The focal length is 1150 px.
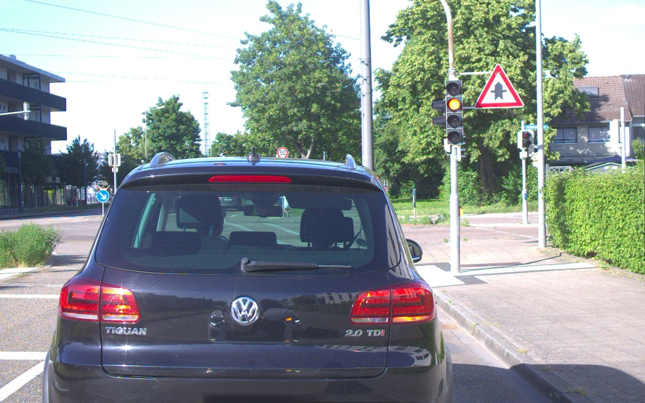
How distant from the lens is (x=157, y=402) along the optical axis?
4.59 metres

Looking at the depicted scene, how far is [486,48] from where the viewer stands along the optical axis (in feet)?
161

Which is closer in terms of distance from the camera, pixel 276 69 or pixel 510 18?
pixel 510 18

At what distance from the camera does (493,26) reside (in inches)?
1948

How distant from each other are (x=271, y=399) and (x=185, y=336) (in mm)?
434

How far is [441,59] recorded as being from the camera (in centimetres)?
4947

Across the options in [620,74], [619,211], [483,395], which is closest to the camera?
[483,395]

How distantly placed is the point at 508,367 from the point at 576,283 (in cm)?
699

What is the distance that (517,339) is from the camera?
10983mm

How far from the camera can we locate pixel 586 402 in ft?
25.3

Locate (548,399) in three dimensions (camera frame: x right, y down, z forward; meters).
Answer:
(1.69, 1.49, 8.53)

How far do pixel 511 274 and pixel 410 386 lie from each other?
47.3 feet

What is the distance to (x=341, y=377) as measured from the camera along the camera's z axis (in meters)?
4.67

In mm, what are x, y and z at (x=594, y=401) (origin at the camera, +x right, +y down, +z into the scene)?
(1858, 1373, 7801)

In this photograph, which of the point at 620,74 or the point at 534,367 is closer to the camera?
the point at 534,367

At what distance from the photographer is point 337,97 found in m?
67.1

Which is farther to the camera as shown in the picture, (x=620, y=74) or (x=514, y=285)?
(x=620, y=74)

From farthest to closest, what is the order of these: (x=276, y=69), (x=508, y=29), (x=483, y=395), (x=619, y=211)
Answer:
(x=276, y=69) > (x=508, y=29) > (x=619, y=211) > (x=483, y=395)

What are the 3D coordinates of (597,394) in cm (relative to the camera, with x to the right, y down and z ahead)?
(190, 135, 791)

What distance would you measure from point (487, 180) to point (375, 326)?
171ft

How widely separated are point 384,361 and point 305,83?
6191 cm

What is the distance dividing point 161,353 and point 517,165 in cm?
4978

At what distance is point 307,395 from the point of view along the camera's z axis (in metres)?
4.67
